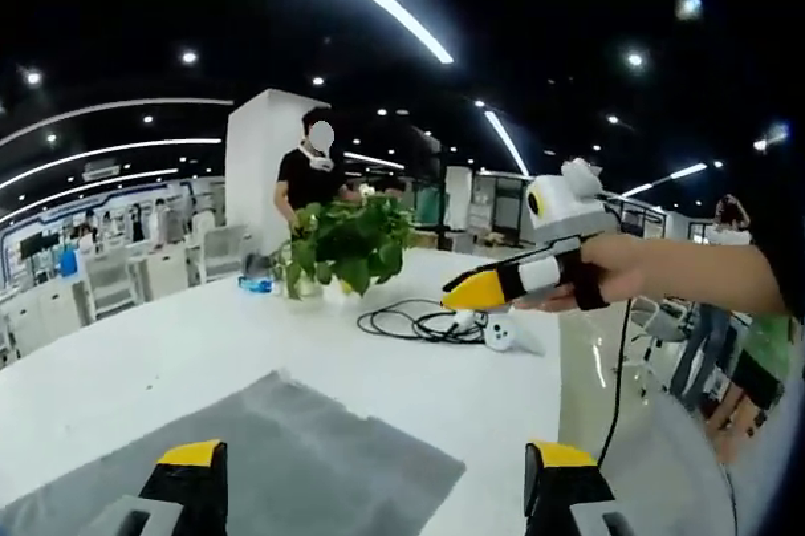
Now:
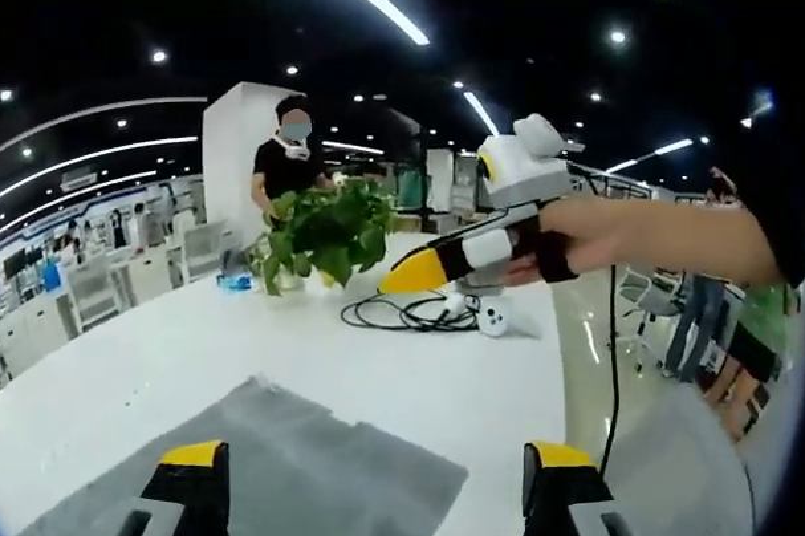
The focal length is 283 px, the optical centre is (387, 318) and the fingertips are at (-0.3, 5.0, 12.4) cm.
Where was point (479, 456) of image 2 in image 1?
[478, 454]
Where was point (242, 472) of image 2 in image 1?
[256, 455]
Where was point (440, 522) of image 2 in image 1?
[437, 507]
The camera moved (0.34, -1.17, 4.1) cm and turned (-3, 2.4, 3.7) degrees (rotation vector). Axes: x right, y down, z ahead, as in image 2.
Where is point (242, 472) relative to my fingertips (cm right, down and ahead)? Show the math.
In image 1: (256, 455)
Lens distortion: too large to triangulate
Depth: about 24.5 cm
Right of the camera: about -15.9 cm
Down from the camera: about 16.9 cm
Offset = (right, down, depth) - fingertips = (-15.9, 16.9, 24.5) - (-0.3, 5.0, 12.4) = (-15.6, 11.9, 12.1) cm
If I closed now, would that point be between the fingertips? no
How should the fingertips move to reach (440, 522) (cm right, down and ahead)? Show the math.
In image 1: (437, 507)
Lens distortion: too large to triangulate
Depth: about 20.9 cm
Right of the camera: about 5.0 cm
Down from the camera: about 18.9 cm
Offset = (right, down, depth) - fingertips = (5.0, 18.9, 20.9) - (-0.3, 5.0, 12.4) = (5.3, 13.9, 8.5) cm
If I closed now, would that point be between the fingertips? no
